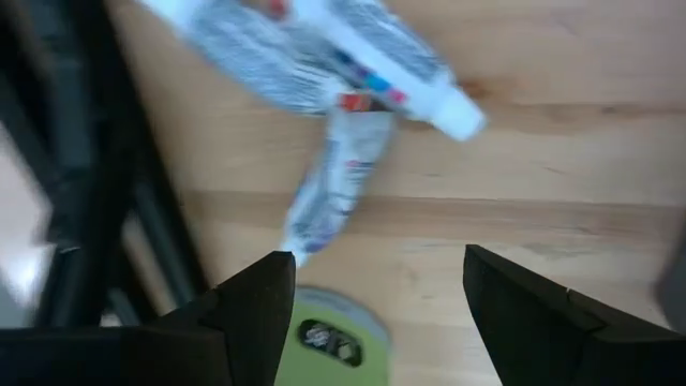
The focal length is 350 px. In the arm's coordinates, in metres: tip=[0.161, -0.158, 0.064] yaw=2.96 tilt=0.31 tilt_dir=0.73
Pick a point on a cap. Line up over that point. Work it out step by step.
Cap: pixel (458, 118)
Spot straight below the gripper: (396, 148)
Gap right in the image: about 0.025 m
Gap up in the image: about 0.024 m
Image right, in the arm's axes = (cos(yaw), sin(yaw)) = (cos(2.96), sin(2.96)) = (-0.984, 0.181)
Image up, in the arm's axes = (-sin(yaw), cos(yaw)) = (-0.181, -0.984)
Move = gap right * image right + gap up * image up = 0.025 * (-0.984, 0.181) + 0.024 * (-0.181, -0.984) = (-0.029, -0.019) m
Target = tip + move = (0.161, -0.158) + (-0.029, -0.019) = (0.132, -0.177) m
Distance to move = sqrt((-0.029)^2 + (-0.019)^2) = 0.035 m
Lined up already (within 0.02 m)? 0.035 >= 0.02, so no
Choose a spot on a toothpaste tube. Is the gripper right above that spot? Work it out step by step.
Toothpaste tube: pixel (358, 130)
Spot straight below the gripper: (396, 148)
Gap right in the image: about -0.017 m
Gap up in the image: about 0.014 m
Image right, in the arm's axes = (cos(yaw), sin(yaw)) = (cos(2.96), sin(2.96)) = (-0.984, 0.181)
Image up, in the arm's axes = (-sin(yaw), cos(yaw)) = (-0.181, -0.984)
Move = gap right * image right + gap up * image up = -0.017 * (-0.984, 0.181) + 0.014 * (-0.181, -0.984) = (0.014, -0.017) m
Target = tip + move = (0.161, -0.158) + (0.014, -0.017) = (0.175, -0.175) m
Distance to move = sqrt(0.014^2 + (-0.017)^2) = 0.022 m
Lined up (within 0.02 m)? 0.022 >= 0.02, so no
